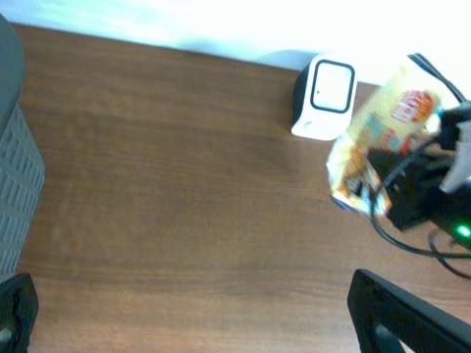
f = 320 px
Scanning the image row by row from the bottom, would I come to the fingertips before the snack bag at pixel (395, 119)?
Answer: Yes.
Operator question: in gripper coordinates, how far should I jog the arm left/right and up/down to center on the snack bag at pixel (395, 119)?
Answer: Go 0.241 m right and 0.033 m down.
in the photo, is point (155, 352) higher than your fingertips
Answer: No.
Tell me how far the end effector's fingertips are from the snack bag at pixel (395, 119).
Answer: It measures 0.390 m.
